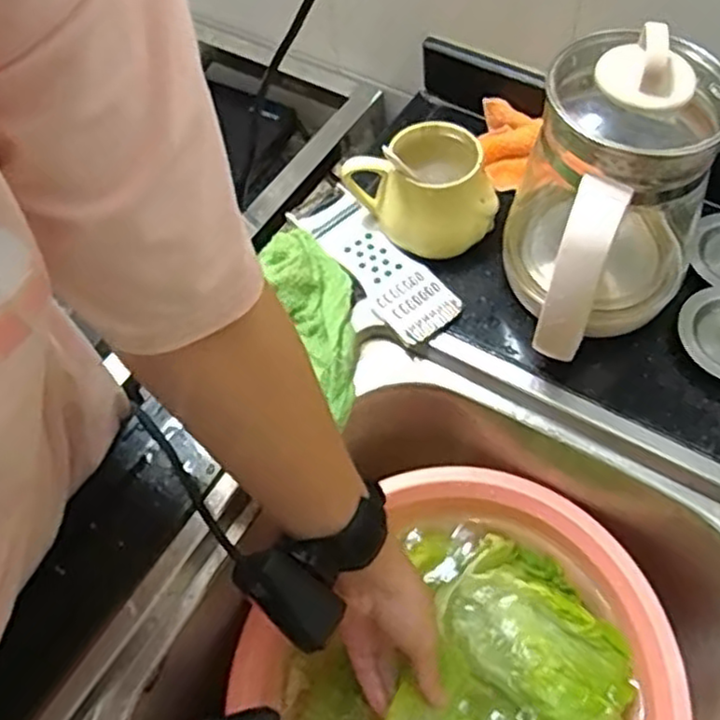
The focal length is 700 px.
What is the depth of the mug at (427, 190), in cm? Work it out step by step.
Edges: (362, 205), (479, 141)
Physical size: about 10.6 cm
Apparent size = sqrt((479 - 362)^2 + (205 - 141)^2) = 133 px
Depth = focal length * physical size / apparent size = 700 * 10.6 / 133 = 55.8 cm
